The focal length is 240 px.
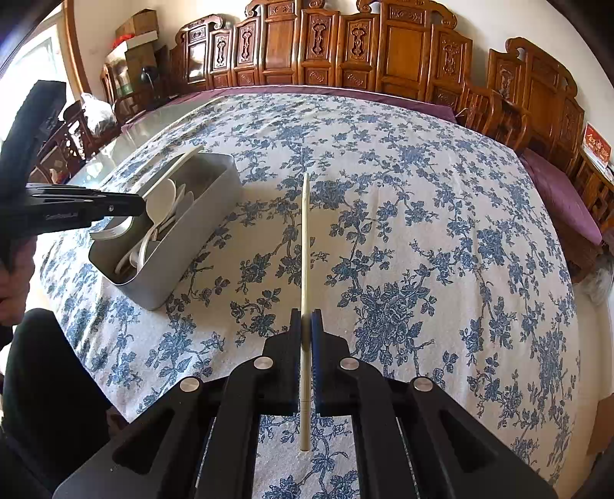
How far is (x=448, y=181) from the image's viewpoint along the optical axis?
12.44 inches

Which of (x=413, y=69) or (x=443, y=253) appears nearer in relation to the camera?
(x=443, y=253)

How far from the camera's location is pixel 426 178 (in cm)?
31.9

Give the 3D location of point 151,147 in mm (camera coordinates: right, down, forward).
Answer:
(-401, -291, 469)

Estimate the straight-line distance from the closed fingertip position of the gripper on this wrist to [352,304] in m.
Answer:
0.091

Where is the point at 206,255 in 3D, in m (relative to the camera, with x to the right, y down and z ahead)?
(-0.112, -0.004, 0.251)

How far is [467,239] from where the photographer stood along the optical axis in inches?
9.66

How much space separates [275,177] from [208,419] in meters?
0.319

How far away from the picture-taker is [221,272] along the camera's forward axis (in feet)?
0.778

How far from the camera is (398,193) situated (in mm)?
299

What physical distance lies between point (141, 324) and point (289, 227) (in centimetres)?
20.1

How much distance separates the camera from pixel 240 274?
0.234 meters

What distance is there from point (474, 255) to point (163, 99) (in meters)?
2.103

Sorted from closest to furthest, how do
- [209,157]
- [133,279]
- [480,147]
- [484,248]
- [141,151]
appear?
[133,279] → [484,248] → [209,157] → [480,147] → [141,151]

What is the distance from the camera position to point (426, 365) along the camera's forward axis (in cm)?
17.0

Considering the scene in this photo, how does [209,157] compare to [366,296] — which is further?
[209,157]

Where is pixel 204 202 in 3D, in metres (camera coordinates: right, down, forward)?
(-0.110, -0.062, 0.236)

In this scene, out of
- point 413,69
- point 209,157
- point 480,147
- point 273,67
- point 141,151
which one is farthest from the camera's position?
point 273,67

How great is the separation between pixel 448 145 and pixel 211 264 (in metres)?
0.502

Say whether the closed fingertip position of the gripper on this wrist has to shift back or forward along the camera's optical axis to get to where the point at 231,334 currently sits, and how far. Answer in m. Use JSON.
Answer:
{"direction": "forward", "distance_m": 0.068}

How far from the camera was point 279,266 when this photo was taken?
9.35 inches

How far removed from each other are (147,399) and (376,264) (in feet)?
0.872

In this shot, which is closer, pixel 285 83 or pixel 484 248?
pixel 484 248

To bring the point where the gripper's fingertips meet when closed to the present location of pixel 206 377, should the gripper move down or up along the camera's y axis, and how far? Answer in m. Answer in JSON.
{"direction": "down", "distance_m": 0.066}

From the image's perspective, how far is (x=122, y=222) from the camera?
0.238 metres

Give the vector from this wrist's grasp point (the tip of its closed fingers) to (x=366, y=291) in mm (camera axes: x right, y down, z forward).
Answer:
(56, -6, 87)

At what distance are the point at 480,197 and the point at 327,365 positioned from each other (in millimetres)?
375
